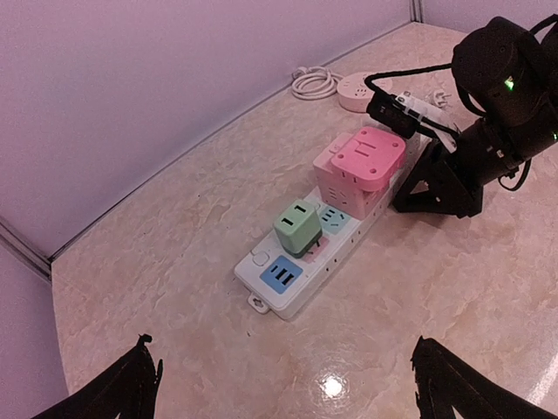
Vertical direction only, in the image: which way is the green cube at x=296, y=227 from the power strip, up or down?
A: down
B: up
=> B: up
So if the power strip at x=296, y=301 were to go to where the pink cube at x=341, y=190 is, what's that move in the camera's left/right, up/down and forward/back?
A: 0.044 m to the right, then 0.107 m up, then 0.012 m forward
B: 0.044 m to the left, then 0.107 m down, then 0.012 m forward
C: 0.044 m to the left, then 0.107 m up, then 0.012 m forward
D: 0.044 m to the right, then 0.107 m down, then 0.012 m forward
=> A: 0.044 m to the right, then 0.107 m up, then 0.012 m forward
Is the green cube at x=296, y=227 too wide for the fingers, given they open to 0.09 m?
A: Yes
B: No
=> B: No
Measured from the camera's view, what's the offset of the blue USB block at x=281, y=275 from the green cube at x=296, y=227 in left/right, up/down and forward/back?
A: 0.014 m to the left, then 0.049 m up, then 0.022 m forward
B: 0.014 m to the left, then 0.049 m down, then 0.022 m forward
=> B: 0.014 m to the left, then 0.049 m down, then 0.022 m forward
